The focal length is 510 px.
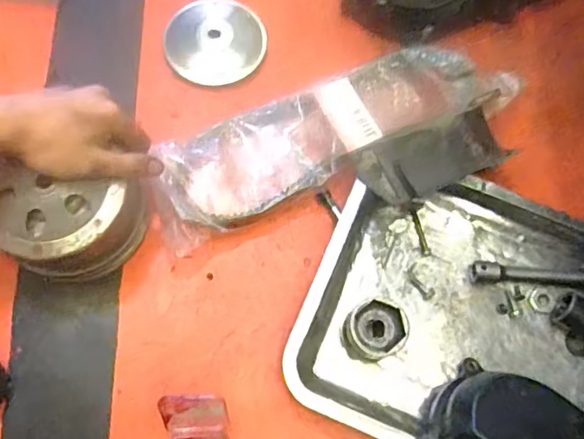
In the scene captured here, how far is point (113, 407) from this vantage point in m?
0.452

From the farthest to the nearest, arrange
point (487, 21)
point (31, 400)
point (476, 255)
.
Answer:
point (487, 21)
point (476, 255)
point (31, 400)

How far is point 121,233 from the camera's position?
0.465 m

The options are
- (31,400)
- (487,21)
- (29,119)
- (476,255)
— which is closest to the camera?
(29,119)

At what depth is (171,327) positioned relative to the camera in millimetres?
481

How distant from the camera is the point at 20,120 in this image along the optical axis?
15.08 inches

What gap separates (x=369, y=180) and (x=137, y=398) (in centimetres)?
29.4

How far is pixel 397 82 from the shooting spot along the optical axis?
54.4 centimetres

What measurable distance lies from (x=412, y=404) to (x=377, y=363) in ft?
0.157

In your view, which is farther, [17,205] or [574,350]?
[574,350]

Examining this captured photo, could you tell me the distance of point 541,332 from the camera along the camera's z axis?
1.631ft

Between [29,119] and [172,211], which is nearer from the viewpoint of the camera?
[29,119]

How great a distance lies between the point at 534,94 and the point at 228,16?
0.369 m

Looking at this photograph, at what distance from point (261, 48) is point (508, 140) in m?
0.296

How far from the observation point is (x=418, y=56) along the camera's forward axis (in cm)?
55.6

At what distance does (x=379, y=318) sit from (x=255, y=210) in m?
0.154

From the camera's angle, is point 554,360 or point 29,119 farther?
point 554,360

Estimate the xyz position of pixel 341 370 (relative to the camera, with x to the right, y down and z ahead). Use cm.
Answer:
(4.6, 13.9, 46.9)

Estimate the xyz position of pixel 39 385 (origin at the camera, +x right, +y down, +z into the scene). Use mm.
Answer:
(-227, 150, 457)

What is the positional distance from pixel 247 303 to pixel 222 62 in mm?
270

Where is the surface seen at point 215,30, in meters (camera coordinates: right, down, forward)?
(-0.085, -0.212, 0.568)

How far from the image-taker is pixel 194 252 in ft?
1.626

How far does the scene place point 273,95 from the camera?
57.1 centimetres
